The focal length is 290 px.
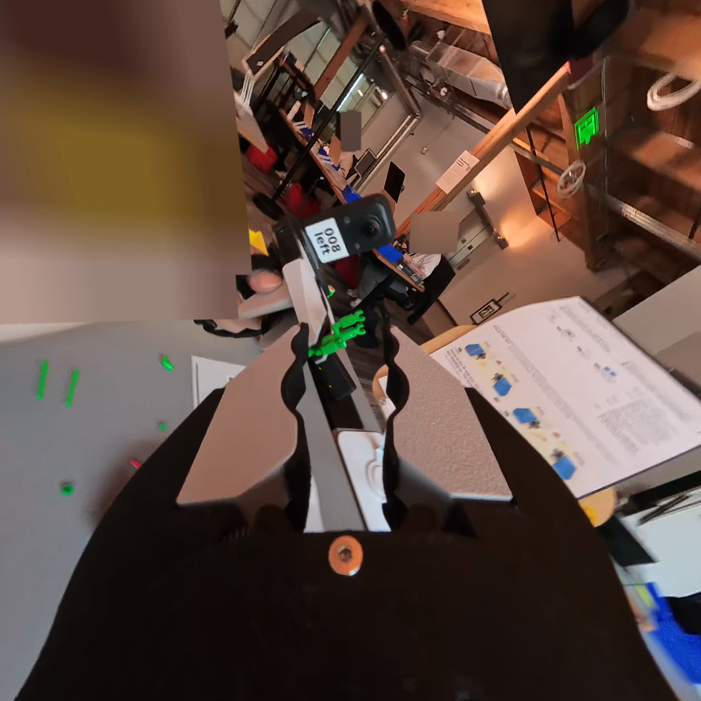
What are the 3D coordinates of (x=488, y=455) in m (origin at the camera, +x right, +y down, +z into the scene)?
(0.033, 0.026, 0.071)

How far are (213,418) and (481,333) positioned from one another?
0.521 meters

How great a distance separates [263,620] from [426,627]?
2.4 cm

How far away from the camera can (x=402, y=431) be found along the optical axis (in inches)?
3.08

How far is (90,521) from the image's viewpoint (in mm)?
277

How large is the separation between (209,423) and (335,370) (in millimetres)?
588

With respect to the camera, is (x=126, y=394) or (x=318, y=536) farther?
(x=126, y=394)

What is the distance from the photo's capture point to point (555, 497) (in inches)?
2.47

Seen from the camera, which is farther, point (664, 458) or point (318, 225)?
point (664, 458)

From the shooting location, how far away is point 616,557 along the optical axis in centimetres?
117.9

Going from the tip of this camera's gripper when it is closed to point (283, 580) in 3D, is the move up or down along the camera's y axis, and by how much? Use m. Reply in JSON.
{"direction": "down", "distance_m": 0.050}

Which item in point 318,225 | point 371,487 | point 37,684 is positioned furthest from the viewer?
point 371,487

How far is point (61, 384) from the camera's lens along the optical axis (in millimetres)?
330

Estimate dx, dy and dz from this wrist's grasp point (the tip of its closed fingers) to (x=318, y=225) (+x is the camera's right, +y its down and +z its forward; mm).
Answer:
(-29, -104, 122)

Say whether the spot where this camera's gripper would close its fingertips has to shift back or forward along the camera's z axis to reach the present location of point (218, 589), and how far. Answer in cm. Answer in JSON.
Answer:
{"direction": "back", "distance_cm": 10.7}

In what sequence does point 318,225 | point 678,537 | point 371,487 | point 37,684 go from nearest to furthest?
point 37,684 → point 318,225 → point 371,487 → point 678,537

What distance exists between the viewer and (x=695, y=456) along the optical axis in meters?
3.032

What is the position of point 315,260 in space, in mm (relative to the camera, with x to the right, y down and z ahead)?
(-35, -91, 296)

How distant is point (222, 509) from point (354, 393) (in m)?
0.697

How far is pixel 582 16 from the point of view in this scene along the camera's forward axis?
246.9cm

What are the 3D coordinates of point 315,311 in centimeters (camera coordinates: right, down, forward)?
(-2.1, -2.3, 17.6)

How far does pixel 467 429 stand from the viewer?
7.9 centimetres

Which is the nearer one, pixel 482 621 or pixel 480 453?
pixel 482 621

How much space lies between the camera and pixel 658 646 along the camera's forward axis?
113.6 centimetres

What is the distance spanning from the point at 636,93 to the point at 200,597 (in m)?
5.111

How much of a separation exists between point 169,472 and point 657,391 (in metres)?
0.620

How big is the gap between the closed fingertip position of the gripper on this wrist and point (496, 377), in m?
0.411
